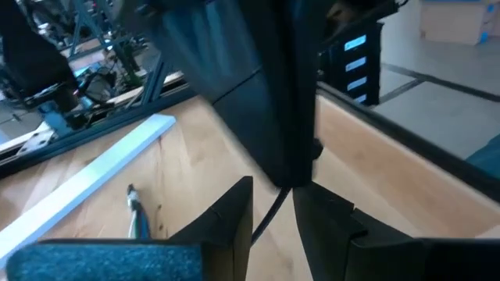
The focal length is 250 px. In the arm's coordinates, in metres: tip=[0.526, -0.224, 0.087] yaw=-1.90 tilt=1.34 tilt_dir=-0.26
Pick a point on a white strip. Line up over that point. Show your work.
White strip: pixel (35, 222)
Spot straight below the gripper: (275, 186)
Gap right in the image ≈ -0.280 m
Gap up in the image ≈ 0.099 m (measured in the arm's xy plane; from this camera angle, the point appears below the landing spot)
Image right, in the arm's axes = (cos(yaw), sin(yaw)) = (cos(-1.90), sin(-1.90)) = (-0.323, -0.946)
Image up, in the arm's axes = (-sin(yaw), cos(yaw)) = (0.946, -0.323)
Move = gap right × image right + gap up × image up = -0.280 × (-0.323, -0.946) + 0.099 × (0.946, -0.323) = (0.184, 0.233) m
New position = tip + move = (0.526, -0.224) + (0.184, 0.233) = (0.710, 0.009) m
Length of the move = √(0.184² + 0.233²) = 0.297 m
Lined up before moving (within 0.02 m)? 0.297 ≥ 0.02, so no
